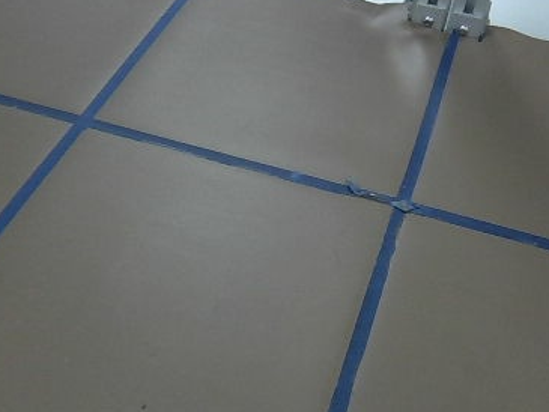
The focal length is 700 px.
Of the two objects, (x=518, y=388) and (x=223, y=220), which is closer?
(x=518, y=388)

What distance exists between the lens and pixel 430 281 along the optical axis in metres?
0.438

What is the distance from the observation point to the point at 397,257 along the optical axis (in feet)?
1.477

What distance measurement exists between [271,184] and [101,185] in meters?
0.117

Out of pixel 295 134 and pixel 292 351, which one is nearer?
pixel 292 351

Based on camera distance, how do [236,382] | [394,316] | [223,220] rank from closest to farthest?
[236,382] → [394,316] → [223,220]

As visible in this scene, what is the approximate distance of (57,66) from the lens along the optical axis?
56.8 centimetres

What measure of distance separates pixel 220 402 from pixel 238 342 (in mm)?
38

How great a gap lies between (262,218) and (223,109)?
0.377ft

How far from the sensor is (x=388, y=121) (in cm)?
53.7

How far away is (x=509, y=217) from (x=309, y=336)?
0.170 metres

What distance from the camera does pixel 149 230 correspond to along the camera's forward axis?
0.459 m

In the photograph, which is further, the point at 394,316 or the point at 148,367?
the point at 394,316

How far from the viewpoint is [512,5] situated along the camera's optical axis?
0.762 metres

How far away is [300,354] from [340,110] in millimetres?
216

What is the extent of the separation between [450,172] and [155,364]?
9.80 inches

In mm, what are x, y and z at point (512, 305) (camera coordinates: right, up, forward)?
(147, -62, 428)

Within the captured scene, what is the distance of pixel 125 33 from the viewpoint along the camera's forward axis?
59.9 cm

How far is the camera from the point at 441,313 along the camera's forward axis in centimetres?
42.3

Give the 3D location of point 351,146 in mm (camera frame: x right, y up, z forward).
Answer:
(57, 44, 517)

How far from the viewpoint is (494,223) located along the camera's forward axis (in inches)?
18.58

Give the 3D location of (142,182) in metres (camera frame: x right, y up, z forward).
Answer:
(-0.092, 0.016, 0.487)

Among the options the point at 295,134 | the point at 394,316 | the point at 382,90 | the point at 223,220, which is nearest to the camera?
the point at 394,316
